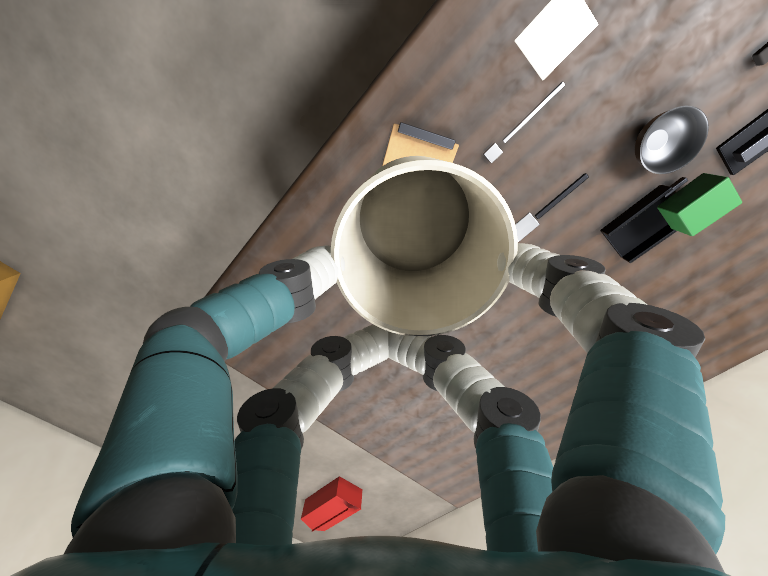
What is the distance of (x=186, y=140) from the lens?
1.262 metres

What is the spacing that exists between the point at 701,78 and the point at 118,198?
1.845m

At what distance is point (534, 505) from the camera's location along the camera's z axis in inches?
2.82

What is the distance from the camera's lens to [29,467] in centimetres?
186.2

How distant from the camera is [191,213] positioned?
1.397 m

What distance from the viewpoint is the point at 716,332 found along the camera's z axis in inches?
26.42

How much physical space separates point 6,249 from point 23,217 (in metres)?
0.223

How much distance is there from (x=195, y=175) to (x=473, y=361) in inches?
60.40

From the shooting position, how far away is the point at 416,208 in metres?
0.168

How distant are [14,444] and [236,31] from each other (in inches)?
101.27

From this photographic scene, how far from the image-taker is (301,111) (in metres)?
1.206

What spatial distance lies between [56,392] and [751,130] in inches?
119.64

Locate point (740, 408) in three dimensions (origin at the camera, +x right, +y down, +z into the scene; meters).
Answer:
(1.757, 0.594, 1.577)

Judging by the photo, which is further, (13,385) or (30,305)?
(13,385)

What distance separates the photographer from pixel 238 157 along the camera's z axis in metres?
1.286

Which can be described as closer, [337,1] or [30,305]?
[337,1]

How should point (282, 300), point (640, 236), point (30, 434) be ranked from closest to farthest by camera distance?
point (282, 300), point (640, 236), point (30, 434)

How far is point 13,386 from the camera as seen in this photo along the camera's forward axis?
191.1 centimetres

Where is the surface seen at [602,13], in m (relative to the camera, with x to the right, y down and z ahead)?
(0.299, -0.375, 0.438)

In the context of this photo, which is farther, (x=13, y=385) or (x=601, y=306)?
(x=13, y=385)

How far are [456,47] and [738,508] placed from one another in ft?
7.021

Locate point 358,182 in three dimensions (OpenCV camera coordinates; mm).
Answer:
(-44, -181, 548)

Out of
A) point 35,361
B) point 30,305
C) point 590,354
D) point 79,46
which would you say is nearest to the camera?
point 590,354
